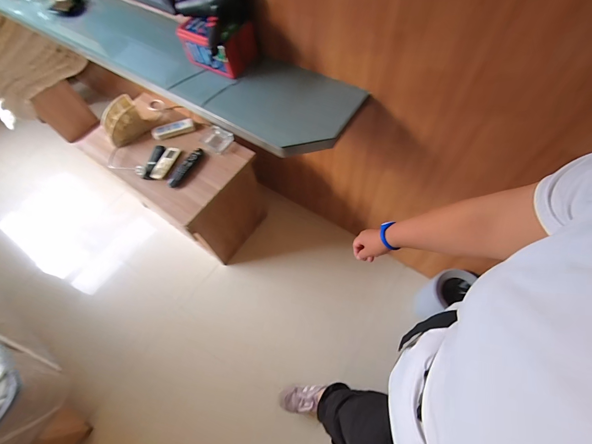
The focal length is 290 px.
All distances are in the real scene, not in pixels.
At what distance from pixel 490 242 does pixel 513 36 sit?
0.40 m

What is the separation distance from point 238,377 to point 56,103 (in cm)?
181.7

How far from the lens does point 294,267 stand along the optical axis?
147.0cm

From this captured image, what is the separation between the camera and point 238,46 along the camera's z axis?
0.82 m

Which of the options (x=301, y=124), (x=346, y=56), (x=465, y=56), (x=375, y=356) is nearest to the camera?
(x=465, y=56)

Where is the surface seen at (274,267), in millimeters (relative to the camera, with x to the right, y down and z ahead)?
(-108, 227, 1463)

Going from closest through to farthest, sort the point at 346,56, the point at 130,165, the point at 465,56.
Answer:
the point at 465,56 → the point at 346,56 → the point at 130,165

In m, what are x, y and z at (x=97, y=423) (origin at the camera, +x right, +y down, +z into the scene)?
(-0.789, 0.798, 1.166)

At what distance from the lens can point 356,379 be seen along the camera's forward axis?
137.1 cm

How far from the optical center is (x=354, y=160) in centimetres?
104.4

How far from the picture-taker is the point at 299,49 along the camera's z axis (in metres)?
0.83

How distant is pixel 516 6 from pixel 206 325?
1441 mm

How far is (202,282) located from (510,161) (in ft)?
4.16

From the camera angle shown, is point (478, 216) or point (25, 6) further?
point (25, 6)

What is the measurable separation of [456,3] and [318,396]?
1202mm

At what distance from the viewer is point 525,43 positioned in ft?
1.75

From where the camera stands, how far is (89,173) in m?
2.25

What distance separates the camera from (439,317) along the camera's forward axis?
0.46 metres

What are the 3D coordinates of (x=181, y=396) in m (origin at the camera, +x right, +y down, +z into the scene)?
(-0.492, 0.750, 1.263)

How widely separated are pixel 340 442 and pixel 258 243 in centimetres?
90.4

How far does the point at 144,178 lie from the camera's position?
110.0 centimetres

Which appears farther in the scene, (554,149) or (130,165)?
(130,165)

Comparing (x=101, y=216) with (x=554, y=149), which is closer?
(x=554, y=149)
